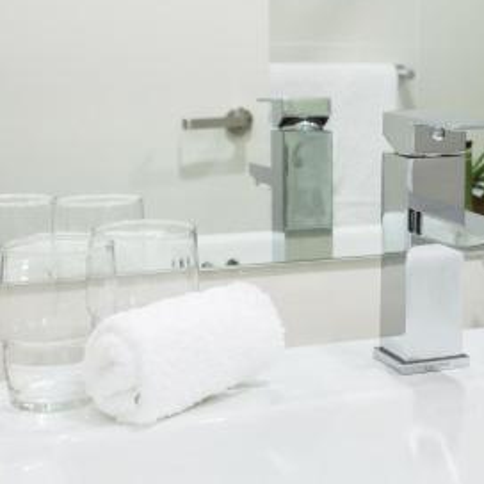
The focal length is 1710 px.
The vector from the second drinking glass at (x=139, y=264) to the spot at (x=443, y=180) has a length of nineteen centimetres.
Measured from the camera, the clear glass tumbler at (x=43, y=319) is ninety-five centimetres away.
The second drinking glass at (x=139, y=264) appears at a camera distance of one hundred centimetres.
